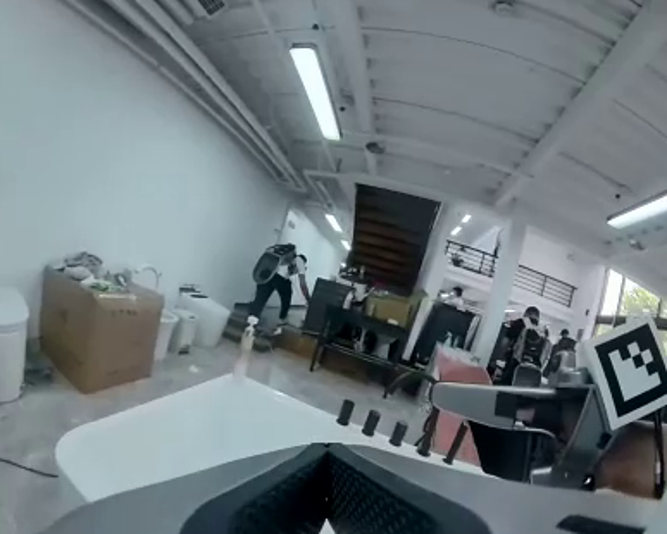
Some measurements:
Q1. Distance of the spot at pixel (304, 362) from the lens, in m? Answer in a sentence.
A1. The distance from the camera to the spot at pixel (304, 362) is 3.240 m.

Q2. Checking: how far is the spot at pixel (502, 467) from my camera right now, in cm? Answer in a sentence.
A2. In this image, the depth of the spot at pixel (502, 467) is roughly 18.1 cm.

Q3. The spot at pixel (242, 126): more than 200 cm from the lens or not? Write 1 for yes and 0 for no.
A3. 1

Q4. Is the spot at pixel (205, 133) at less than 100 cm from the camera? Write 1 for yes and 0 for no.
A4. 0

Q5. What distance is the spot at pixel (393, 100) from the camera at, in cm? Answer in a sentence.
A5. Seen from the camera, the spot at pixel (393, 100) lies at a depth of 237.7 cm.

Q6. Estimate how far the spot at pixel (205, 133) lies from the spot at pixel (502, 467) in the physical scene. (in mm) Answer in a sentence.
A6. The spot at pixel (205, 133) lies at a distance from the spot at pixel (502, 467) of about 3447 mm.

